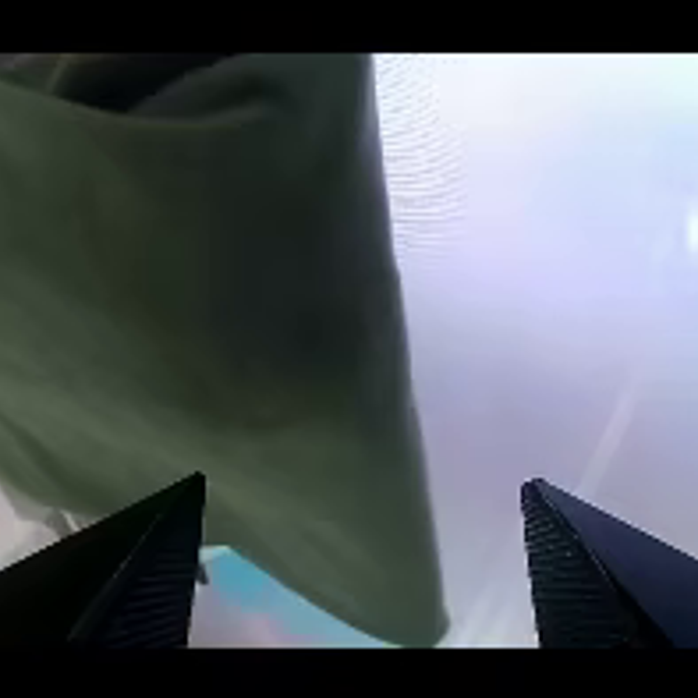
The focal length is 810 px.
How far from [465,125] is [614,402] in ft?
0.225

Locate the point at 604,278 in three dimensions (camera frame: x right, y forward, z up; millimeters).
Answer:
(52, 169, 14)

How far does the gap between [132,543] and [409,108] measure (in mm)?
103

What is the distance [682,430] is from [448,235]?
0.066 metres

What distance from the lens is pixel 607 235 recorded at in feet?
0.541

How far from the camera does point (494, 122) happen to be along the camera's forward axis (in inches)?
6.51

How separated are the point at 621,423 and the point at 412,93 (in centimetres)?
8.6

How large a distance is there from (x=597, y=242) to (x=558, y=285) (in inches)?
0.51

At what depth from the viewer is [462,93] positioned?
166mm

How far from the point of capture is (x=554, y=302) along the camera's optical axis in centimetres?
17.8

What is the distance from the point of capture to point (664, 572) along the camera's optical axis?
0.127 m

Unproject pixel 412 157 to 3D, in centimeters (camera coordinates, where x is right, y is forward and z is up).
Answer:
(1.4, 17.8, 4.1)

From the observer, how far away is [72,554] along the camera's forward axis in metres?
0.128

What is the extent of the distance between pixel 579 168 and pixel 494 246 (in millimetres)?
25

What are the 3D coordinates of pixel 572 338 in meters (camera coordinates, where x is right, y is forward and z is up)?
(0.048, 0.180, 0.002)

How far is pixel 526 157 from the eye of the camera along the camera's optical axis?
166 millimetres

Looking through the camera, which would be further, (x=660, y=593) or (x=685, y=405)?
(x=685, y=405)

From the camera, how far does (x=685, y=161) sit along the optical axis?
0.500ft

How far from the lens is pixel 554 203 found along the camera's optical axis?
167 millimetres
